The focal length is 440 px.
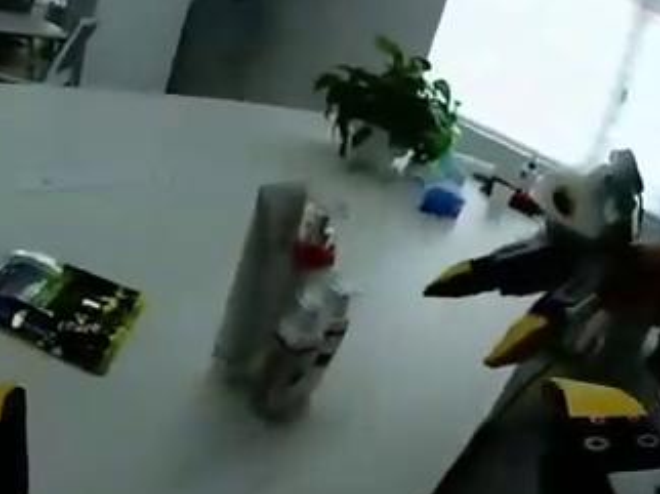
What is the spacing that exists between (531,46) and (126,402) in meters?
2.59

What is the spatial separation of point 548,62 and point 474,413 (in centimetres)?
233.3

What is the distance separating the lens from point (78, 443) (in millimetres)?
242

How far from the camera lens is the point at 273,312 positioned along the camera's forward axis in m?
0.33

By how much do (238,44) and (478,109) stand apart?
2029 mm

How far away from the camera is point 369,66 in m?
2.69

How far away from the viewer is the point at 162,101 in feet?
3.65

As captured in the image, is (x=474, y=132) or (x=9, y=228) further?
(x=474, y=132)

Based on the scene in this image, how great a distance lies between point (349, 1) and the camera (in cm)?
266.4

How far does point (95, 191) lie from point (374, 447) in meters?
0.49

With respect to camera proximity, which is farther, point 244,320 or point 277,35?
point 277,35

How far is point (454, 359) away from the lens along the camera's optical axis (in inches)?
19.91

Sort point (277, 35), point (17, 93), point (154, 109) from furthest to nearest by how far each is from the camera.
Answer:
1. point (277, 35)
2. point (154, 109)
3. point (17, 93)

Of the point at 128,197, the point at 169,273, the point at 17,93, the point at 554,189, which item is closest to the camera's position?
the point at 554,189

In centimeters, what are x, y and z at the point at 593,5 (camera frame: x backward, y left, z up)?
(-184.5, -155.6, 128.9)

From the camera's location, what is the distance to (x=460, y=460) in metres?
0.38

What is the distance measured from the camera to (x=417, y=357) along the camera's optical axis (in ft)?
1.60

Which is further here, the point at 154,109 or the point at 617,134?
the point at 617,134

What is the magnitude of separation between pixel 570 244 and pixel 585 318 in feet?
0.20

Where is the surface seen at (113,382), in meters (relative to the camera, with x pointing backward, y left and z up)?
(-0.304, 0.168, -0.113)

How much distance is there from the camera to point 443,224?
97.4cm

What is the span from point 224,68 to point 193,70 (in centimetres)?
38.8

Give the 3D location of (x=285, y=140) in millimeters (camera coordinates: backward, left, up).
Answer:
(-1169, 121, 294)
